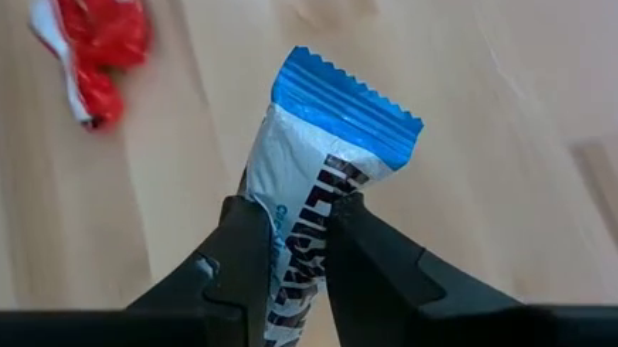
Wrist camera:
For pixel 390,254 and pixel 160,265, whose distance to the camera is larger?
pixel 160,265
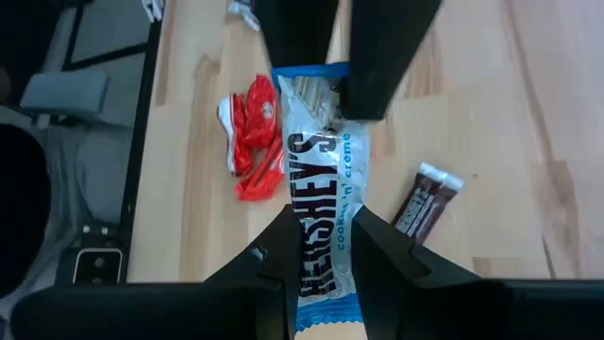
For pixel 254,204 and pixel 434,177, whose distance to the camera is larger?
pixel 254,204
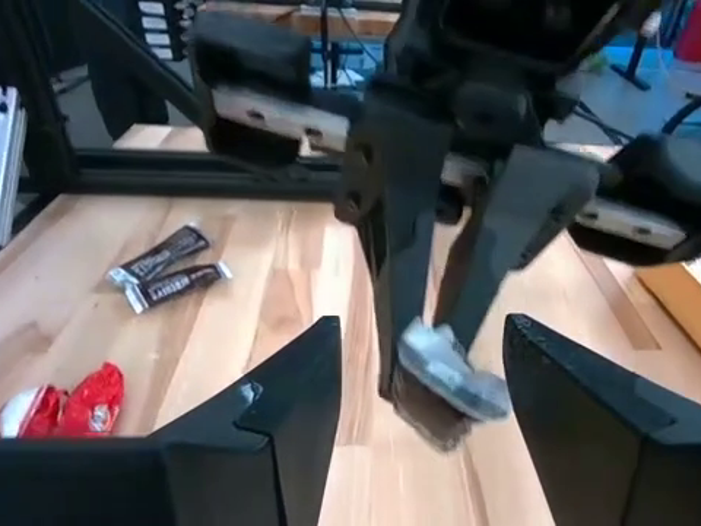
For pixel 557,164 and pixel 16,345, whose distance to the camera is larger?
pixel 16,345
